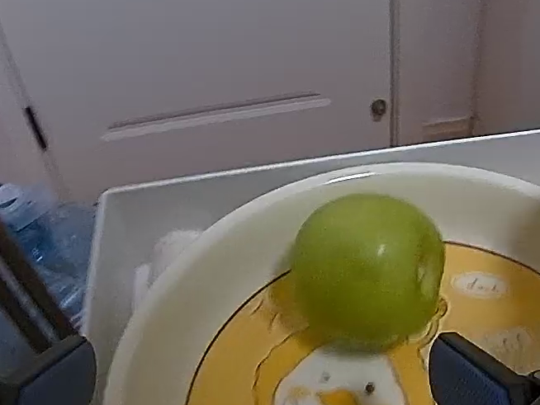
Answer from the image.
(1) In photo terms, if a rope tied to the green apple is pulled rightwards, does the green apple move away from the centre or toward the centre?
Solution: Away from the centre
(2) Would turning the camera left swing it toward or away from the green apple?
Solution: Away from
